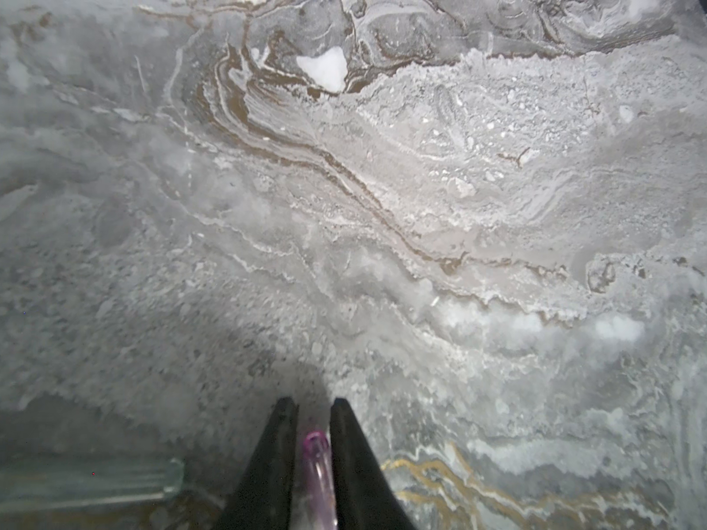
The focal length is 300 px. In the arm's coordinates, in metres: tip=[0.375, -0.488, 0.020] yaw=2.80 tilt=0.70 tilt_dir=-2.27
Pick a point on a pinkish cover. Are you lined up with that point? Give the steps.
Pinkish cover: pixel (317, 463)
Spot straight below the gripper: (314, 418)
Offset right in the picture ~ 0.002 m
Offset up in the picture ~ -0.013 m
Picture right, in the arm's axes = (cos(yaw), sin(yaw)) = (cos(2.80), sin(2.80)) = (-0.942, 0.335)
Picture up, in the arm's axes = (-sin(yaw), cos(yaw)) = (-0.335, -0.942)
Move = offset right * picture right + offset up * picture up = 0.002 * (-0.942, 0.335) + (-0.013) * (-0.335, -0.942) = (0.002, 0.013) m
New position = tip + move = (0.375, -0.488) + (0.002, 0.013) = (0.377, -0.475) m
Distance to move = sqrt(0.002**2 + 0.013**2) = 0.013 m
Lined up (within 0.02 m)? 0.013 < 0.02, so yes
